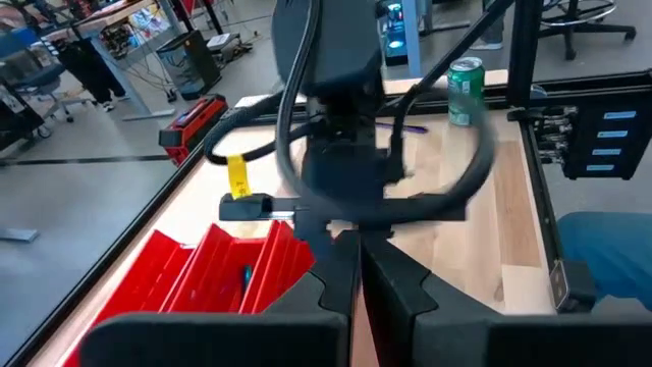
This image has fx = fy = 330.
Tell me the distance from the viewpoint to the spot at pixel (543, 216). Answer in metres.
roughly 0.476 m
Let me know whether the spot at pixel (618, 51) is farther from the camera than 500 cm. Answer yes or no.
no
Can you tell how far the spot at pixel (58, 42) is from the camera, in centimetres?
roughly 316.6 cm
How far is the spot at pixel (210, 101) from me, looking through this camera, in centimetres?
roughly 231.3 cm
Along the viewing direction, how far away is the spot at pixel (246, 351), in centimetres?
roughly 3.6 cm
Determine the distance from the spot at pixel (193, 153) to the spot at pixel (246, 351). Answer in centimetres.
roughly 90.2 cm
